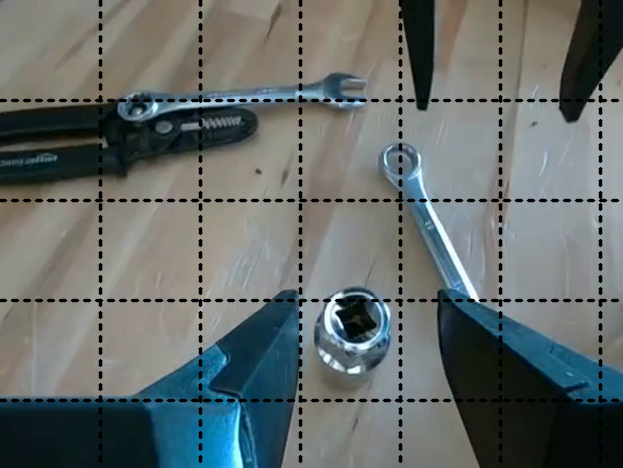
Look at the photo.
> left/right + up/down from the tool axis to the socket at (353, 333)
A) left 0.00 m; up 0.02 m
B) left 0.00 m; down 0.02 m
B
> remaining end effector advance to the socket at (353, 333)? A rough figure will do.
0.02 m
